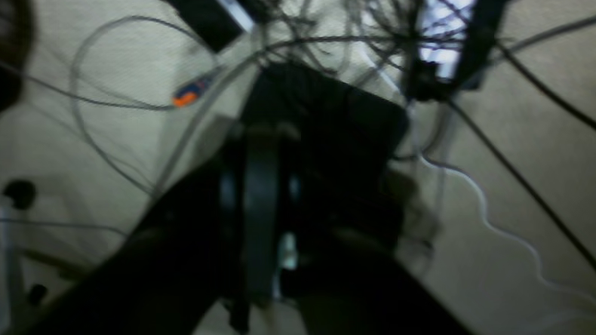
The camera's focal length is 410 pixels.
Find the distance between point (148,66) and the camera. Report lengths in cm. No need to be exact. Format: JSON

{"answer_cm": 65}

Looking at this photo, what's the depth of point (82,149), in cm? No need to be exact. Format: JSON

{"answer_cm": 74}

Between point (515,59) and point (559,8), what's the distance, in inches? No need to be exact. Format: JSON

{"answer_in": 3}

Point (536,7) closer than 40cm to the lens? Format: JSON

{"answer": false}

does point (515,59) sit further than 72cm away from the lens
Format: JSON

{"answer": false}

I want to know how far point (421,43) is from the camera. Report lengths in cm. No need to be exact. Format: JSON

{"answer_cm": 53}

